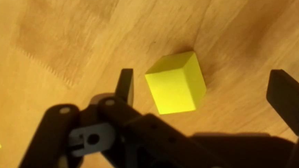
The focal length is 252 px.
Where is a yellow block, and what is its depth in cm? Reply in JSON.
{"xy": [176, 83], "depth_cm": 17.1}
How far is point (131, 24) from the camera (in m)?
0.195
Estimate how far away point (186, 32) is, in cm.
18.5
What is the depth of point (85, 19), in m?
0.205
